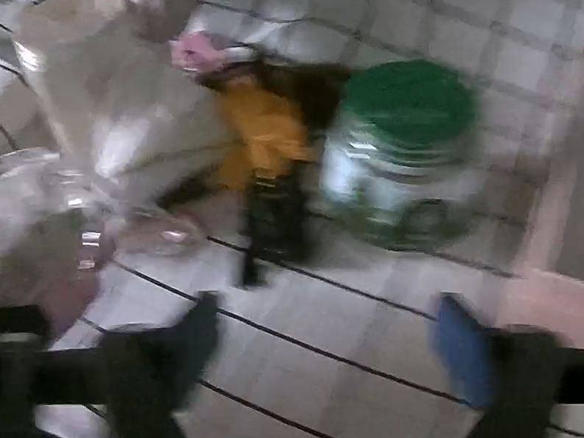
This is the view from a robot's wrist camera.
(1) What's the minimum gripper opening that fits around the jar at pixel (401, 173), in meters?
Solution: Maybe 0.079 m.
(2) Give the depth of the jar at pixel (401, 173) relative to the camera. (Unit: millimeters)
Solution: Depth: 250 mm.
